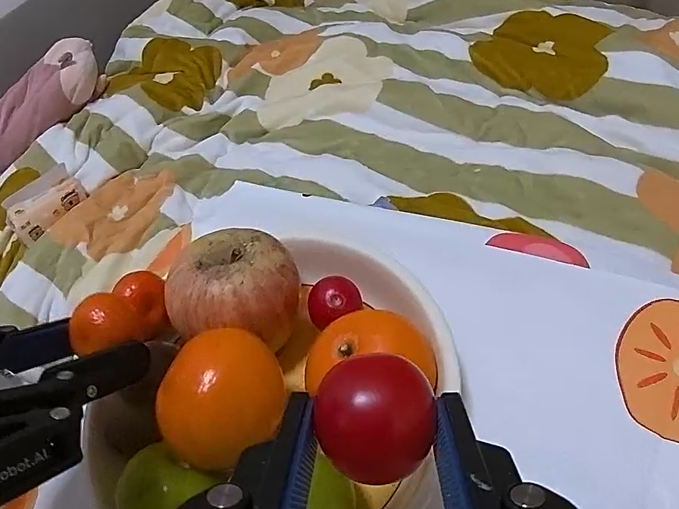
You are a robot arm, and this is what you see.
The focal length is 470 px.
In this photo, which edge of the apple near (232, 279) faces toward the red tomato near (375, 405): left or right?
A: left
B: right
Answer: B
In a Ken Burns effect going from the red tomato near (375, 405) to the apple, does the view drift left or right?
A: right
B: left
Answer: B
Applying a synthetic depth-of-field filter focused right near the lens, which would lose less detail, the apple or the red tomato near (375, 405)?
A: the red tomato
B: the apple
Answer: A
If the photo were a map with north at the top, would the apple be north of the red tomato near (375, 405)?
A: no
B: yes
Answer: B
